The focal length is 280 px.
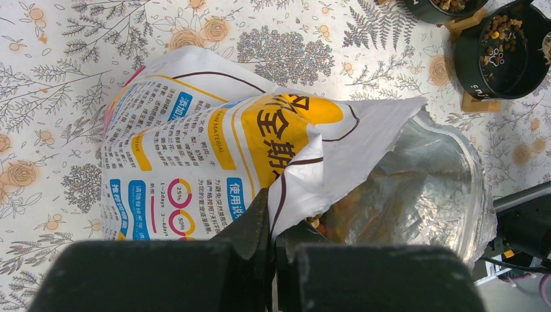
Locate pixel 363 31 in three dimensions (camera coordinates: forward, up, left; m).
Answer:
(0.385, 0.177, -0.120)

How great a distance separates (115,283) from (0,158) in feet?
1.324

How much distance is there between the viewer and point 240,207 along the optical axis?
0.160 meters

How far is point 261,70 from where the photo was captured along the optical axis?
362 millimetres

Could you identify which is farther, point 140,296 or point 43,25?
point 43,25

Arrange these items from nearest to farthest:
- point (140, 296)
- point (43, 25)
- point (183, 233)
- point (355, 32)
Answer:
1. point (140, 296)
2. point (183, 233)
3. point (43, 25)
4. point (355, 32)

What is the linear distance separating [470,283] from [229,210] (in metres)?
0.143

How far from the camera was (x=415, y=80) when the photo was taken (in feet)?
1.352

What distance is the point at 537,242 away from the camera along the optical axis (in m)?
0.424

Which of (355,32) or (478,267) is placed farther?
(478,267)

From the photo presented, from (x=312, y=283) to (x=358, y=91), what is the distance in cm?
39.6

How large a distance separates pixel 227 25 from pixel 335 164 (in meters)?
0.295

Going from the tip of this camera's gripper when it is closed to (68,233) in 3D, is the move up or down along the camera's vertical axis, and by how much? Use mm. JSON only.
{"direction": "down", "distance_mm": 72}

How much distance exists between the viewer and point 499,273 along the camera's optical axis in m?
0.498

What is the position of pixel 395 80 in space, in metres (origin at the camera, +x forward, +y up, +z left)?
(0.405, 0.114, -0.173)

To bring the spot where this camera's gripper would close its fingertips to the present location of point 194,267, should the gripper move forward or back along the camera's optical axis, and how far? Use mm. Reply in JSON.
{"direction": "back", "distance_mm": 117}

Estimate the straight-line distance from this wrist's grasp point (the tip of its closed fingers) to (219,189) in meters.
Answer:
0.034

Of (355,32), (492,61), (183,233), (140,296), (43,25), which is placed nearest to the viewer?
(140,296)

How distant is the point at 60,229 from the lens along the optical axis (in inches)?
13.08

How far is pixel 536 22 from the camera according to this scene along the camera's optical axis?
1.284 ft

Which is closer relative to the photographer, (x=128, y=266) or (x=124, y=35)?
(x=128, y=266)

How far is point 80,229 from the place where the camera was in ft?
1.106

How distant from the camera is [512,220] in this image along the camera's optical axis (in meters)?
0.466

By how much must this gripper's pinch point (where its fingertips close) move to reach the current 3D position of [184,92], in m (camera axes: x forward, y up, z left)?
(0.039, 0.063, 0.060)

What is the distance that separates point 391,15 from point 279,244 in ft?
1.370

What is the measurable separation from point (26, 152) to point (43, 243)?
110 millimetres

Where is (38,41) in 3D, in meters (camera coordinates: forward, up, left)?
(0.304, 0.129, 0.262)
